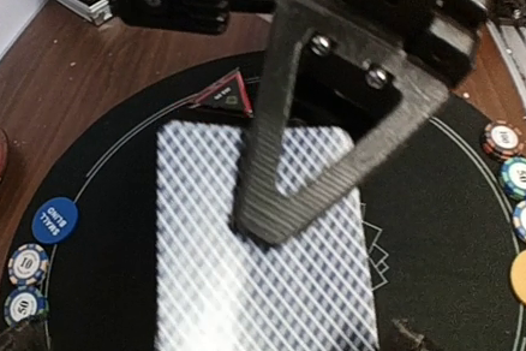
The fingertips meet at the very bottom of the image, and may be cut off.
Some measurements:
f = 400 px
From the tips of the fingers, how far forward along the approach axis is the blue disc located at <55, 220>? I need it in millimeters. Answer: 220 millimeters more.
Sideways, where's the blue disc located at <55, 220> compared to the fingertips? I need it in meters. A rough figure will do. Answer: From here, 0.14 meters to the left.
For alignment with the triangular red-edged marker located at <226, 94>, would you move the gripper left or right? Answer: Right!
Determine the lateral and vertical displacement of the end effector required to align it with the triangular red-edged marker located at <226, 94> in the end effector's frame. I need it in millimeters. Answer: The gripper should go 13 millimeters to the right and 38 millimeters down.
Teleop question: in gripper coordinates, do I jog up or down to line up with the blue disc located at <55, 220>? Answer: To aim directly at the blue disc located at <55, 220>, the end effector must shift, in its own frame, down.
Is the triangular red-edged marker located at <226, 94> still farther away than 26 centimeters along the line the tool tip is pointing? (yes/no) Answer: yes
